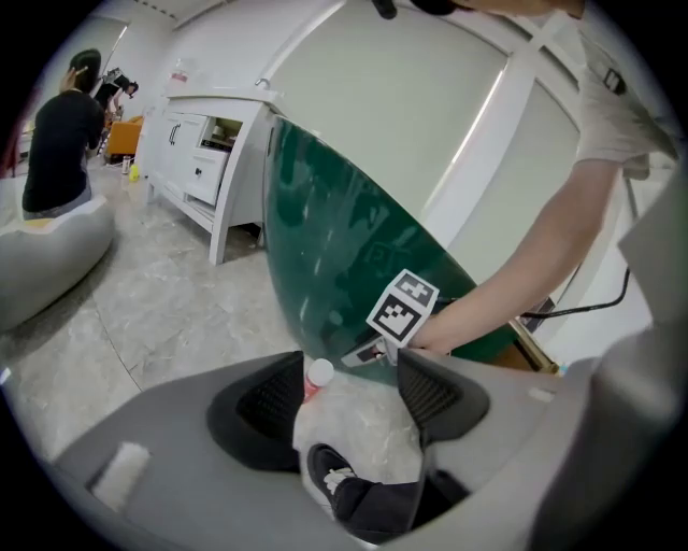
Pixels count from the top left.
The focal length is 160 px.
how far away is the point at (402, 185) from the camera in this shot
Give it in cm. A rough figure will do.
95 cm
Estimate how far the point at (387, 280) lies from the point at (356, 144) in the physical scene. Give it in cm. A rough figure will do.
104 cm
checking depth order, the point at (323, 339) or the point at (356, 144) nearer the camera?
the point at (323, 339)
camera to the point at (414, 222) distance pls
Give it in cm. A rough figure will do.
25 cm
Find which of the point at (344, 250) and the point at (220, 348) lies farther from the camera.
the point at (220, 348)
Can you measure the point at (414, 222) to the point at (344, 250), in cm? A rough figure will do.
13 cm
